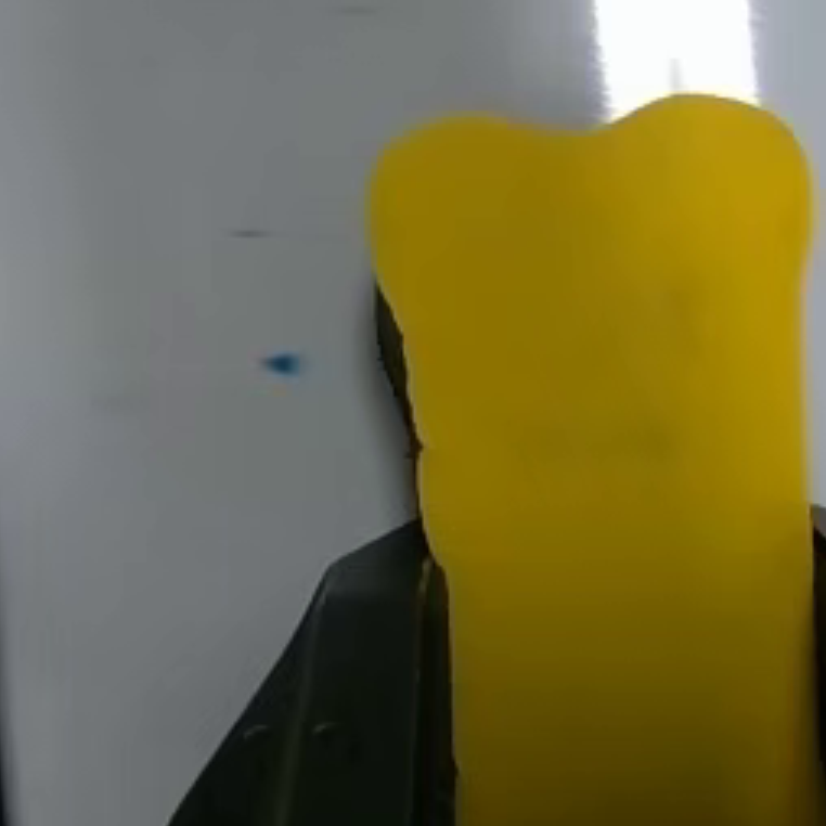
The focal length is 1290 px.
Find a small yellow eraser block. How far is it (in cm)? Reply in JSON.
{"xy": [590, 287], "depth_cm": 8.9}
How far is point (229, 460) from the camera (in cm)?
11.7
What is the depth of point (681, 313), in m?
0.088
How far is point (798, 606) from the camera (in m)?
0.084
